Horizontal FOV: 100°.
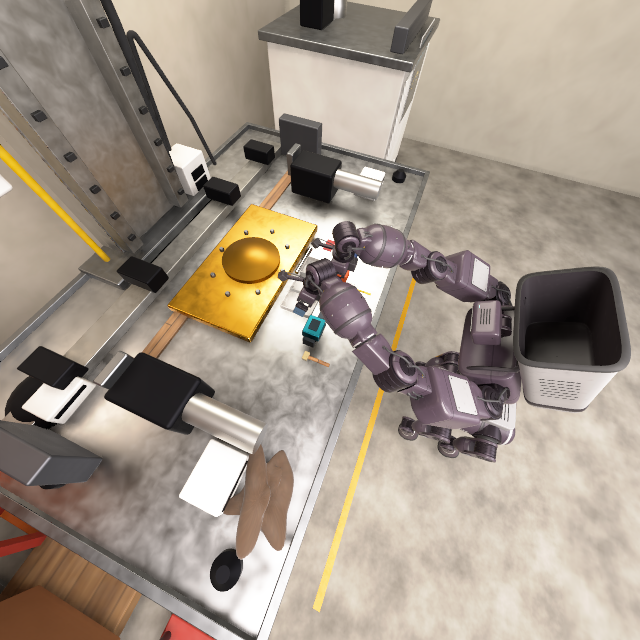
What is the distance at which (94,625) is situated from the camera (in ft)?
4.02

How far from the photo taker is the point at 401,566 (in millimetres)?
1494

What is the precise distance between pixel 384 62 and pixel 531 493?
291.1 cm

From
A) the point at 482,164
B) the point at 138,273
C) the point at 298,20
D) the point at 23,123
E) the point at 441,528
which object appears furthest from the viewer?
the point at 482,164

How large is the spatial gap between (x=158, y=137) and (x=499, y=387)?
5.532 feet

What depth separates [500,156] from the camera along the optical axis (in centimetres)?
343.9

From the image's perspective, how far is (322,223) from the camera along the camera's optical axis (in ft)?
5.04

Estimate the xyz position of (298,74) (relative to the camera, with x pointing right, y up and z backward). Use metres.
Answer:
(-0.160, 1.826, -1.979)

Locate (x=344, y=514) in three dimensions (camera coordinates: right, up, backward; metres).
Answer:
(0.147, -1.166, -1.595)

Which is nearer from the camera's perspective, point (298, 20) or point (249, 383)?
point (249, 383)

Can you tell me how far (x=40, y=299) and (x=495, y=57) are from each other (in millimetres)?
4663

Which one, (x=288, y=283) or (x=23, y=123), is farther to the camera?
(x=288, y=283)

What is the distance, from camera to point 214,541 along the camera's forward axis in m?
0.83

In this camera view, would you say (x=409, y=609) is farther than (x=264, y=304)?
Yes

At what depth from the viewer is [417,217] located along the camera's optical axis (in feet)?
9.52

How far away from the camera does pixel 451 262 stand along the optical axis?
0.93 metres

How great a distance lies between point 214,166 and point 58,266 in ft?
4.31

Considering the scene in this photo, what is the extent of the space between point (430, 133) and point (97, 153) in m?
3.87

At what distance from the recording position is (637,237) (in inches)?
113.89

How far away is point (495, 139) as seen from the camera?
3.32m

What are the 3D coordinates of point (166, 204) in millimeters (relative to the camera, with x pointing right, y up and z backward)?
(-824, 620, -1429)

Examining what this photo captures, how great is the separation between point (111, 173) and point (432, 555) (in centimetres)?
251.5

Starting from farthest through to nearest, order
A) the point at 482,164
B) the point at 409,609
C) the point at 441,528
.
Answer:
the point at 482,164
the point at 441,528
the point at 409,609
